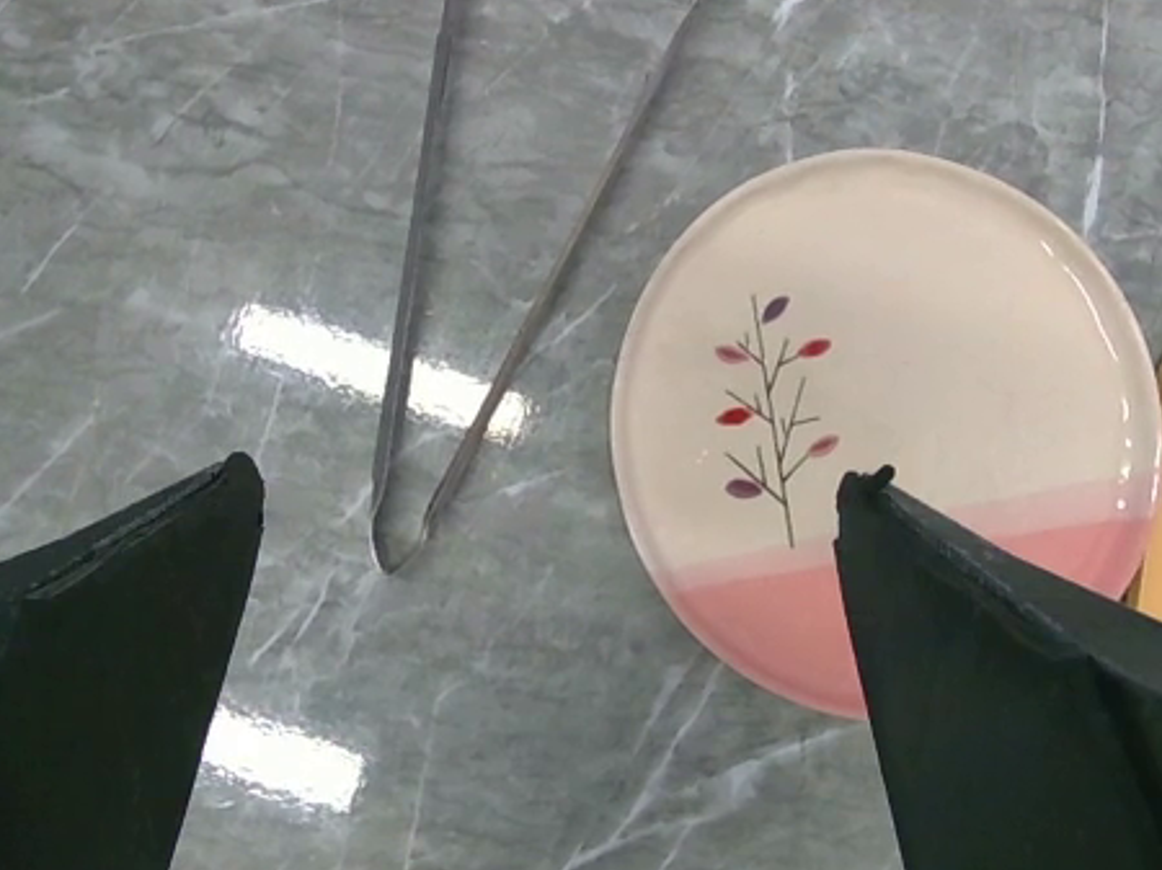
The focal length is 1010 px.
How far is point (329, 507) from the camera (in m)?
0.358
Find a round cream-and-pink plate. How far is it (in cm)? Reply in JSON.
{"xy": [866, 311], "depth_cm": 37.9}
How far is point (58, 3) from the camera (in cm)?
36.8
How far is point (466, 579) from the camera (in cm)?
36.0
